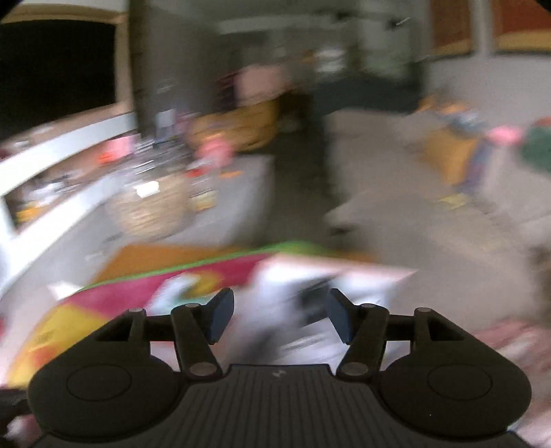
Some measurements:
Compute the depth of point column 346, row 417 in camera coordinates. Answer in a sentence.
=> It's about 0.039 m away.
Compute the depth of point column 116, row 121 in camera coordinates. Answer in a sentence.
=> It's about 2.044 m away.
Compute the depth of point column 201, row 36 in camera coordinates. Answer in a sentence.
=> It's about 3.099 m away.
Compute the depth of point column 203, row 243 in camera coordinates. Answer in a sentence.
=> It's about 0.728 m away.
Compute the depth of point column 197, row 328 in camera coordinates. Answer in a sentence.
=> It's about 0.079 m away.
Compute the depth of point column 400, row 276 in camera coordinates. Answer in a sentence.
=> It's about 0.308 m away.
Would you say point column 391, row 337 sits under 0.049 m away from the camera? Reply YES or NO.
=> NO
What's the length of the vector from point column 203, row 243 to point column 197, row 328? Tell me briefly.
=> ~0.678 m
